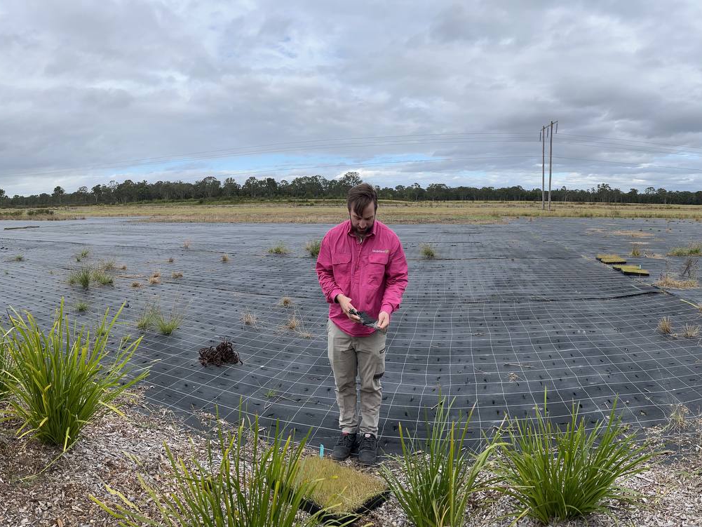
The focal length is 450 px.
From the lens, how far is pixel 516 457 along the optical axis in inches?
90.0

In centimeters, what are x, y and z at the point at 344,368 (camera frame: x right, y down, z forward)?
(-4, 70, 300)

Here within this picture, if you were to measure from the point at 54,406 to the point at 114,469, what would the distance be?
499 millimetres

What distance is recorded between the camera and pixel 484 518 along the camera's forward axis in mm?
2336

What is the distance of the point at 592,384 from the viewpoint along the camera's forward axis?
4037 mm

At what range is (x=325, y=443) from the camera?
329cm

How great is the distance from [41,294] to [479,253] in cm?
994

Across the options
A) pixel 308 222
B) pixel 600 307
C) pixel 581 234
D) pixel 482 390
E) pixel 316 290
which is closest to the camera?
pixel 482 390

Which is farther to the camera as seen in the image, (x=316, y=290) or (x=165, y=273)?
(x=165, y=273)

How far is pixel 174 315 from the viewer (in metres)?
6.33

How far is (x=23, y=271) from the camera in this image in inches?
411

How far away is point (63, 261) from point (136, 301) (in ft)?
20.5

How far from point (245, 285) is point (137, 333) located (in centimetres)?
311

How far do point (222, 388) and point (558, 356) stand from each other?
3415 mm

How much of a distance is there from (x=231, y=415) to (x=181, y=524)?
2039 millimetres

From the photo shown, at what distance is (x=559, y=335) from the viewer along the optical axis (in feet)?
17.6

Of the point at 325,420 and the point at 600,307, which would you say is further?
the point at 600,307

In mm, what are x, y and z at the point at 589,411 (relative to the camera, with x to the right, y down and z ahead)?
(1913, 1187, 3578)

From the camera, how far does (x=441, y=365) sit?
4.63 m

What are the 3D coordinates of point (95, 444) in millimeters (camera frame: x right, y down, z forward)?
(-1592, 1131, 2871)

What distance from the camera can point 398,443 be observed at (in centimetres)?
325

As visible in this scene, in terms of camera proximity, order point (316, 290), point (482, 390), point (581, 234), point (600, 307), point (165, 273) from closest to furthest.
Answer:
point (482, 390) → point (600, 307) → point (316, 290) → point (165, 273) → point (581, 234)

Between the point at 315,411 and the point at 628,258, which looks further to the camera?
the point at 628,258
